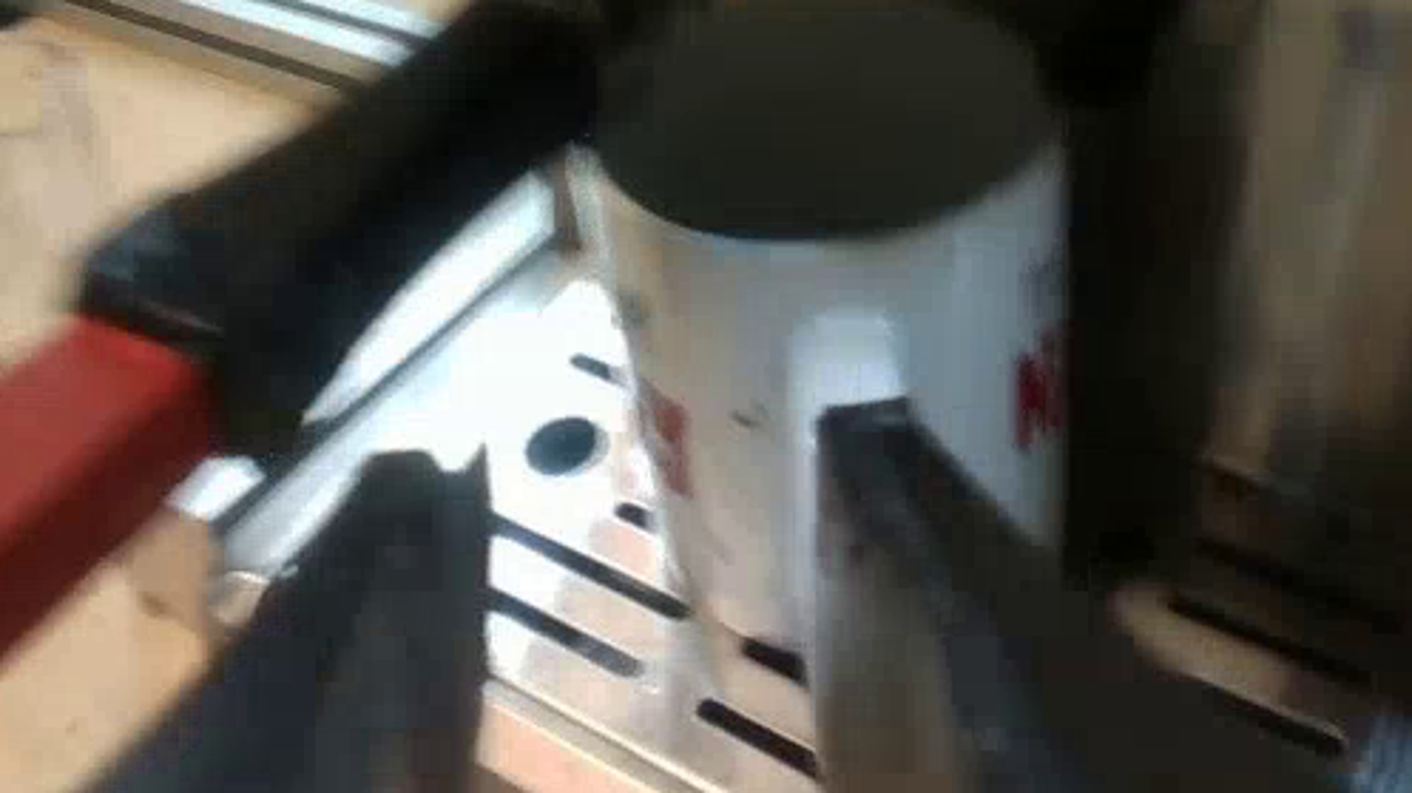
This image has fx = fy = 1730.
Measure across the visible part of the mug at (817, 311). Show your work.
Physical span ≈ 7.4 cm
Edges: (636, 359), (1065, 247)
Span in pixels = sqrt((1065 - 636)^2 + (359 - 247)^2) = 443 px
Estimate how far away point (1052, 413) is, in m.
0.300
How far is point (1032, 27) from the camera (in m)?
0.289
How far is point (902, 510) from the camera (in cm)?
9.7
